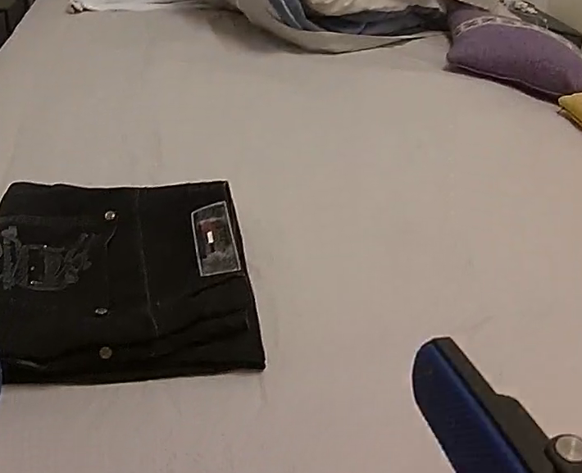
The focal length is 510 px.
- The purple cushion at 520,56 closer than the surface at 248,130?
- No
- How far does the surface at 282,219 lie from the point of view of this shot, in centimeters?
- Depth: 58.9 cm.
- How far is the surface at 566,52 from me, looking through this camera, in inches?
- I'd say 40.6 in.
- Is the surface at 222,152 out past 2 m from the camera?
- No
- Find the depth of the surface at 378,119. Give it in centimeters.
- About 83.8 cm.
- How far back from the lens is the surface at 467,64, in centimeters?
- 107.4 cm from the camera.
